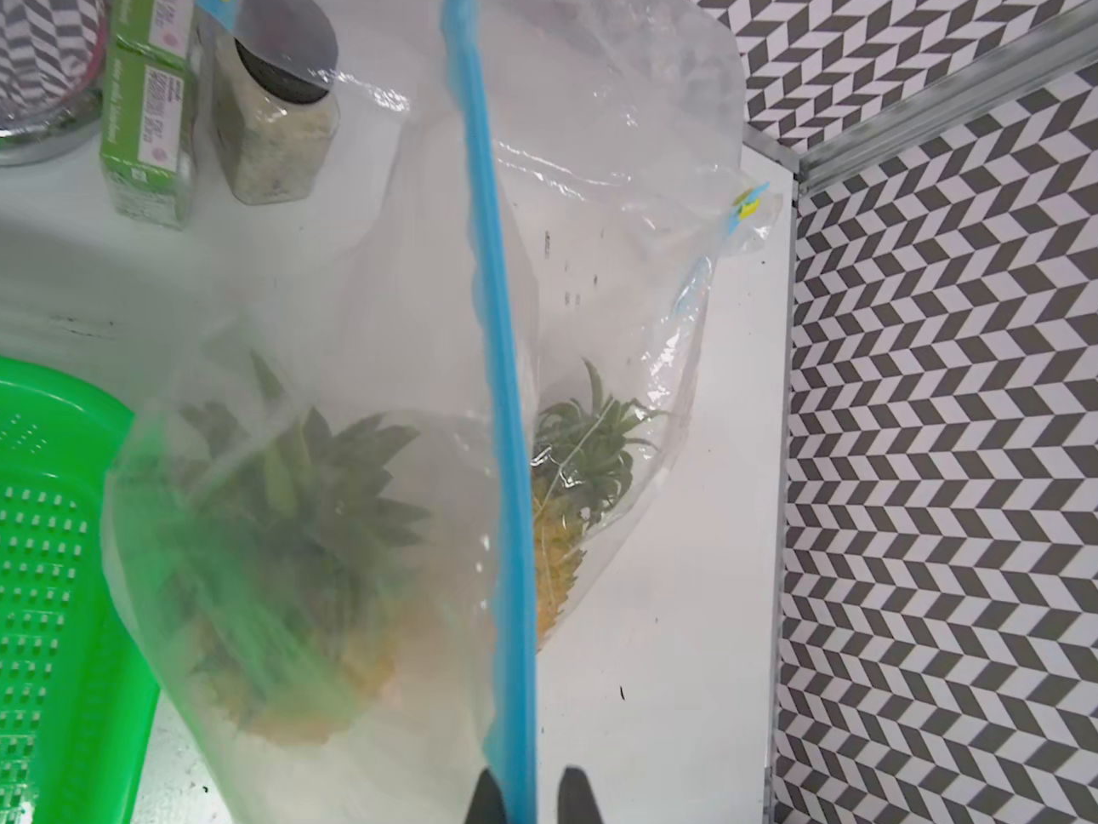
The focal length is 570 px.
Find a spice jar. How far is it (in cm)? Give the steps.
Position in the image: (272, 88)
Edge pixels: (213, 93), (329, 93)
Span in pixels = 329 − 213 = 116 px
Physical span ≈ 5.8 cm
Depth = focal length × physical span ÷ span in pixels = 570 × 5.8 ÷ 116 = 28.5 cm
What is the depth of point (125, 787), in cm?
24.2
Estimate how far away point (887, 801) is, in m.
0.577
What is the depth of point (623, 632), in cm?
51.0
